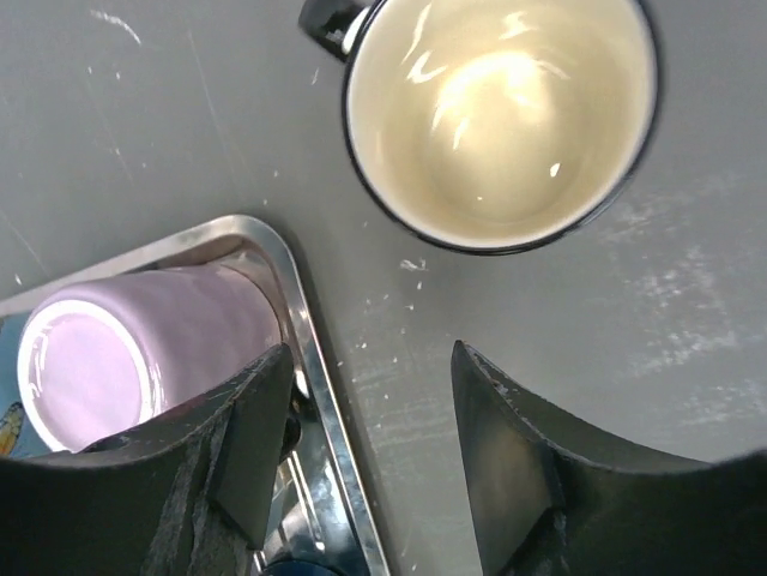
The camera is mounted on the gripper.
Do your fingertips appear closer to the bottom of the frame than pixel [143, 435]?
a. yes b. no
b.
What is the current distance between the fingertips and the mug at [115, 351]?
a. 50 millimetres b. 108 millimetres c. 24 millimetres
b.
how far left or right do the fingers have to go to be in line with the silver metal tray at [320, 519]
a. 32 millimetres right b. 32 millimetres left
b.
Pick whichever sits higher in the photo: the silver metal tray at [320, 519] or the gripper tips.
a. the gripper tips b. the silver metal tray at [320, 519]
a.
